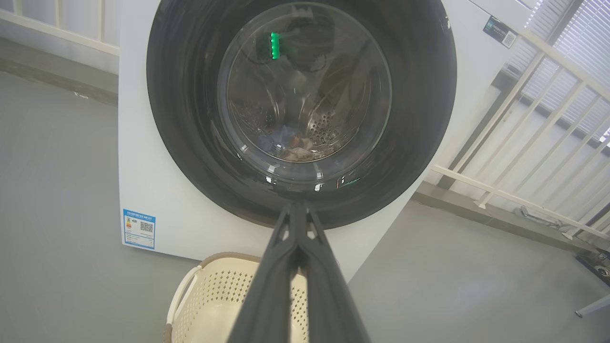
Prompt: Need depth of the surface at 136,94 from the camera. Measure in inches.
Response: 14.4 inches.

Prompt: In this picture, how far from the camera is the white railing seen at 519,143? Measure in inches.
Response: It's roughly 47.5 inches from the lens.

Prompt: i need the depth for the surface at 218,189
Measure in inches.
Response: Maybe 16.5 inches.

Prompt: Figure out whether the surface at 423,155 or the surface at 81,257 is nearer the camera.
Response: The surface at 423,155 is nearer.

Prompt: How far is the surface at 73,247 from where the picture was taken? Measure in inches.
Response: It's about 18.8 inches away.

